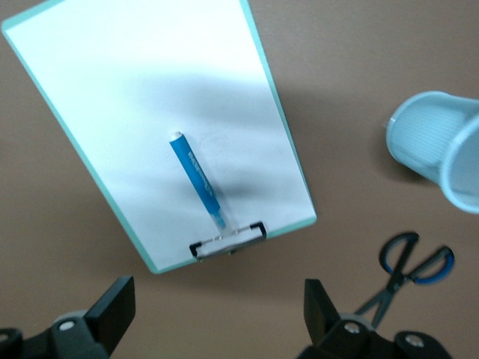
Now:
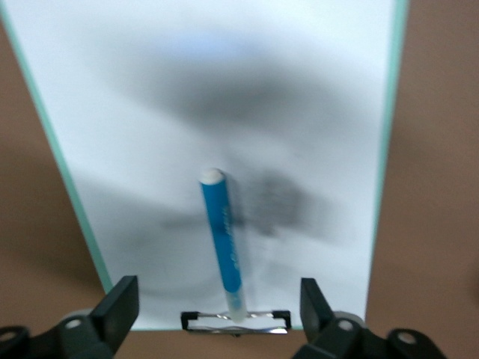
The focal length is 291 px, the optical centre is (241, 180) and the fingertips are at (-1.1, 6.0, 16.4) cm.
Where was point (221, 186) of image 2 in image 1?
[182, 139]
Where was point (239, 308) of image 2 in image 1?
[225, 226]
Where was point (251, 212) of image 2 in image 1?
[209, 155]
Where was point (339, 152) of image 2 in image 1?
[247, 99]
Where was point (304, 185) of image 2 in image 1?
[235, 125]
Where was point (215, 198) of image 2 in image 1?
[180, 148]
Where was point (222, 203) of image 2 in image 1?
[186, 151]
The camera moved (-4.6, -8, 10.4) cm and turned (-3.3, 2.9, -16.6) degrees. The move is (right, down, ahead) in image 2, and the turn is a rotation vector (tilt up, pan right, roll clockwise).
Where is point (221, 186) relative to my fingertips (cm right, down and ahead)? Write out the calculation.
Match in image 1: (182, 139)
Lens distortion: small
With the camera's turn undone = (182, 139) rotated by (3.3, -2.9, 16.6) degrees = (183, 104)
Shift in y = 104 - 186 = -82 px
Pixels from centre = 104 - 180 = -76 px
Depth = (focal length * move down - pixels from centre * move ahead) / shift = (291 * (-8) - (-76) * 10.4) / (-82) = (-2328 - (-790.4)) / (-82) = -1537.6 / (-82) = 18.8 cm
Right of the camera = (x - centre x) * depth / focal length = (221 - 241) * 18.8 / 291 = -1.3 cm
Down from the camera = (y - centre y) * depth / focal length = (186 - 180) * 18.8 / 291 = 0.4 cm
Offset = (right, down, depth) - fingertips = (-1.3, 0.4, 18.8) - (-1.1, 6.0, 16.4) = (-0.2, -5.6, 2.4) cm
Would closing now pinch that exact spot? no
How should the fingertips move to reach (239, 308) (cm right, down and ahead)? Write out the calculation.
Match in image 1: (225, 226)
Lens distortion: small
With the camera's turn undone = (225, 226) rotated by (3.3, -2.9, 16.6) degrees = (200, 201)
Shift in y = 201 - 308 = -107 px
Pixels from centre = 201 - 180 = 21 px
Depth = (focal length * move down - pixels from centre * move ahead) / shift = (291 * (-8) - 21 * 10.4) / (-107) = (-2328 - 218.4) / (-107) = -2546.4 / (-107) = 23.8 cm
Right of the camera = (x - centre x) * depth / focal length = (239 - 241) * 23.8 / 291 = -0.2 cm
Down from the camera = (y - centre y) * depth / focal length = (308 - 180) * 23.8 / 291 = 10.5 cm
Offset = (right, down, depth) - fingertips = (-0.2, 10.5, 23.8) - (-1.1, 6.0, 16.4) = (0.9, 4.5, 7.4) cm
Would closing now pinch that exact spot? no
